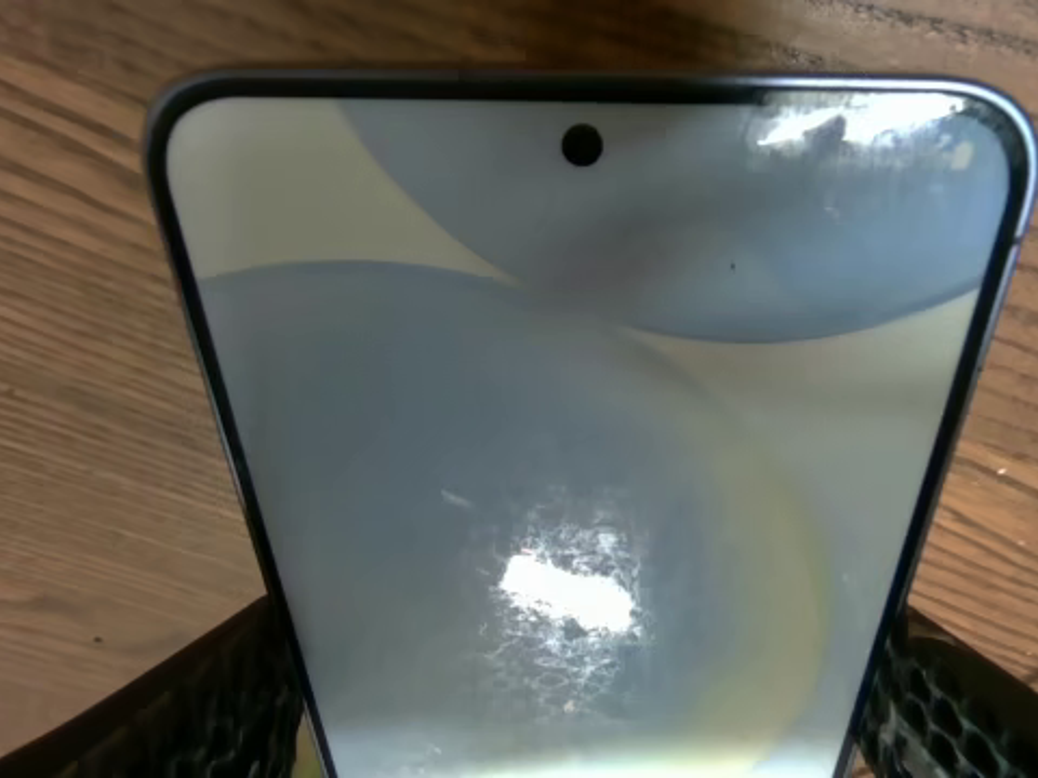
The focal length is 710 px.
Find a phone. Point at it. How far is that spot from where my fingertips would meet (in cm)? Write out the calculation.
Where the fingertips would meet: pixel (591, 639), depth ≈ 9.5 cm
Phone: pixel (589, 303), depth ≈ 6.4 cm
Forward = object depth − fingertip depth = 6.4 − 9.5 = -3.1 cm
Right of the fingertips ≈ 0.0 cm
Down from the fingertips ≈ -4.2 cm
Straight-line distance = √(forward² + right² + down²) = √((-3.1)² + 0.0² + (-4.2)²) = 5.2 cm
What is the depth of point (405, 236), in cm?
6.2
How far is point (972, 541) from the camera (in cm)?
17.0
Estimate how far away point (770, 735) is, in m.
0.09
